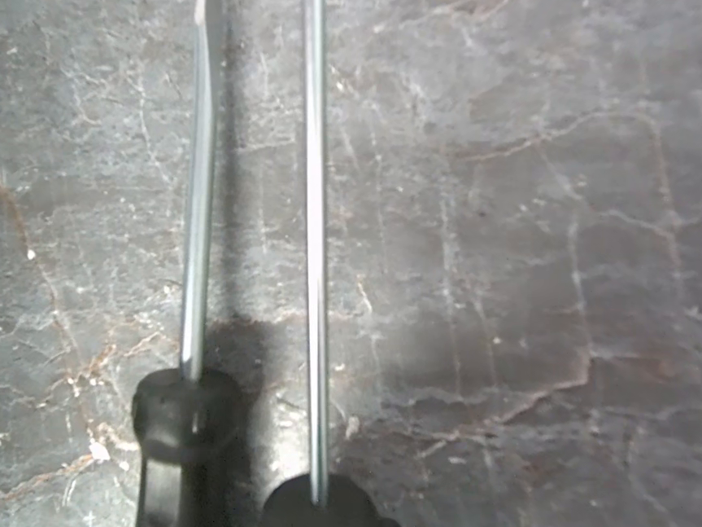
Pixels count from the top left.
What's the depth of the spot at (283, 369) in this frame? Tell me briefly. Close to 112 millimeters.
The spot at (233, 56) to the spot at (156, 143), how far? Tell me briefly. Roughly 25 millimeters.
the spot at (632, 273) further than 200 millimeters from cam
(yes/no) no
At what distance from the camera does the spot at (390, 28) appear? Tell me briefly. Maybe 103 millimeters.
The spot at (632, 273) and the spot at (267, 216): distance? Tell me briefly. Around 67 millimeters.
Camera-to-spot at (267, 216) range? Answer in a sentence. The camera is 111 millimeters from the spot at (267, 216).
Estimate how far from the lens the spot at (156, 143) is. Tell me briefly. Looks like 119 millimeters.
